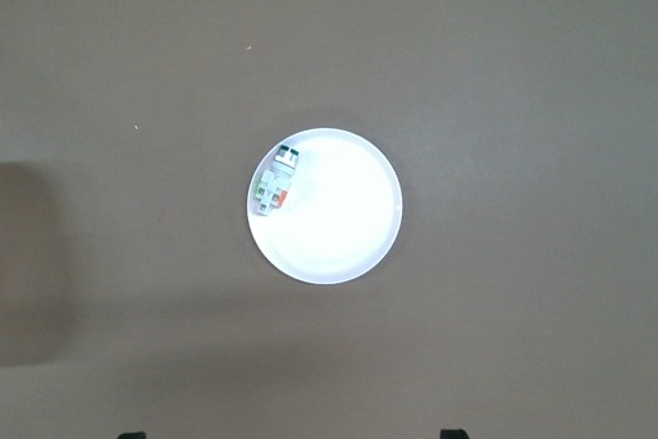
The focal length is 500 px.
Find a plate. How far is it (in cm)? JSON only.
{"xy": [333, 227], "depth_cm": 60.3}
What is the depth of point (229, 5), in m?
0.586
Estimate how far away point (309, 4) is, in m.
0.583
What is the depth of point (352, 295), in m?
0.612
